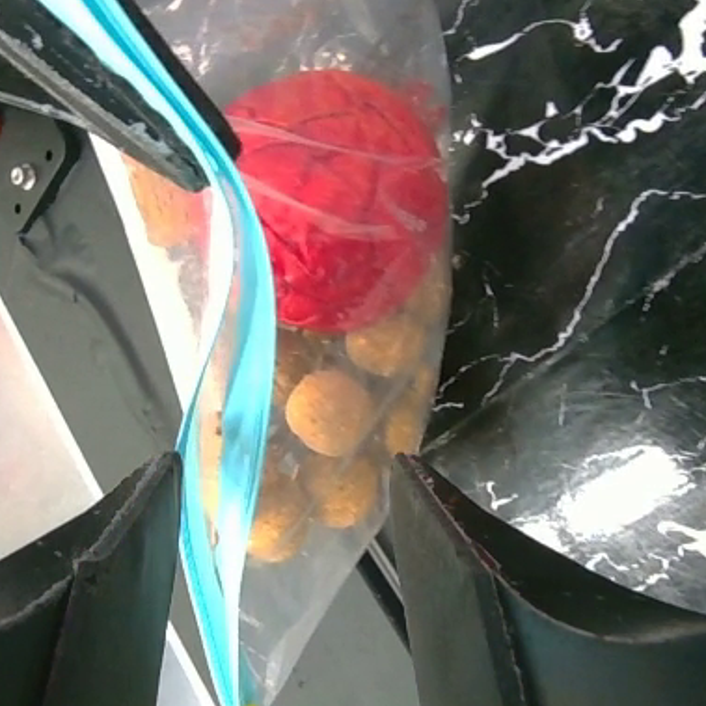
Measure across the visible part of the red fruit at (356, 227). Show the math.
Actual span ~ 6.3 cm
Edges: (316, 71), (380, 318)
Apparent span = sqrt((380 - 316)**2 + (318 - 71)**2) = 255 px
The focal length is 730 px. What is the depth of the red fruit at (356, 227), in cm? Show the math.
Distance from the camera = focal length * actual span / apparent span = 730 * 6.3 / 255 = 18.0 cm
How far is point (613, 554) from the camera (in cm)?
24.4
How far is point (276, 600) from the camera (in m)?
0.210
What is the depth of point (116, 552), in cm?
9.3
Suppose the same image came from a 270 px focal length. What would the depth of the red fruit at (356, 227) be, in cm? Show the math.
Distance from the camera = focal length * actual span / apparent span = 270 * 6.3 / 255 = 6.7 cm
